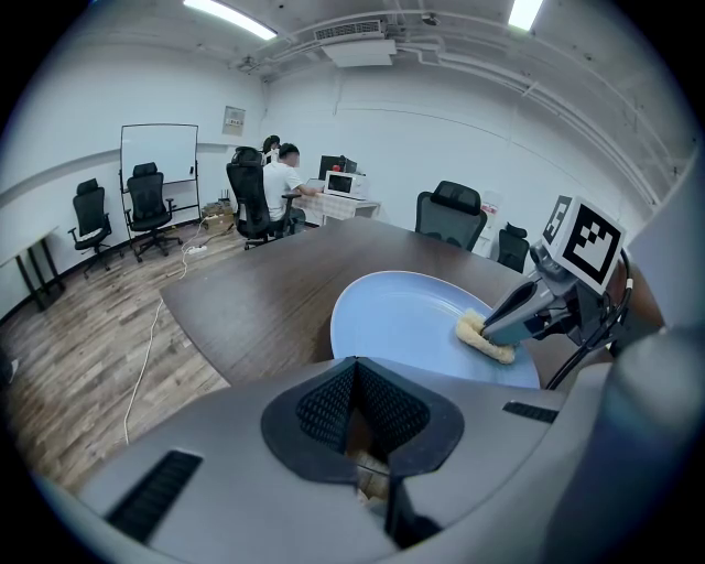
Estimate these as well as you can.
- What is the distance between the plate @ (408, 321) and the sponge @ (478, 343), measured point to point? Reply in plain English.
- roughly 0.096 m
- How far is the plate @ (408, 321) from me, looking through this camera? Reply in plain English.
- I'd say 0.216 m.
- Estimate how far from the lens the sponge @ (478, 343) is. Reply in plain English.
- Roughly 0.171 m from the viewpoint.
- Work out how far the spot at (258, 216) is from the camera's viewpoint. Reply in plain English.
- The spot at (258, 216) sits about 1.407 m away.
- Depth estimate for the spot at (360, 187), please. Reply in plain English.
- 1.683 m.
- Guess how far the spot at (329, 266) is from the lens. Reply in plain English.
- 0.315 m.
